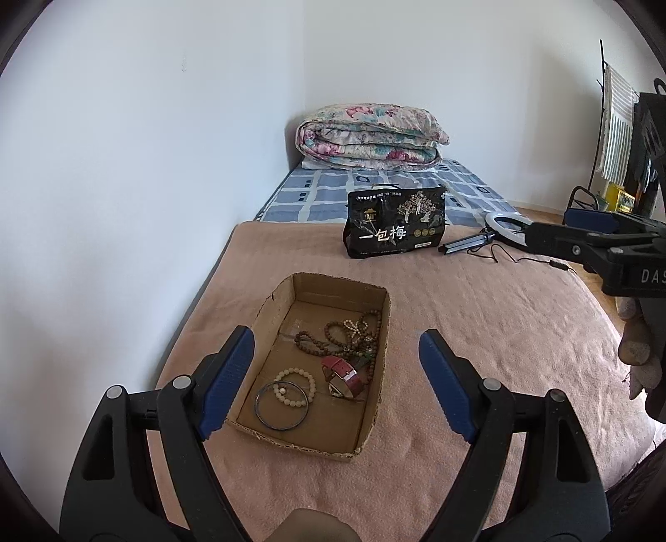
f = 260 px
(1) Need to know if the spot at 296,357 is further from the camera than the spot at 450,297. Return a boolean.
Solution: false
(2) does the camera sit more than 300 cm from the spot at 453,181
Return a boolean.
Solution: false
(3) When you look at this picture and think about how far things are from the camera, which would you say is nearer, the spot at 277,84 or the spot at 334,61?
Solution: the spot at 277,84
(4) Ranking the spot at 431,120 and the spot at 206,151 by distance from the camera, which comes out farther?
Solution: the spot at 431,120
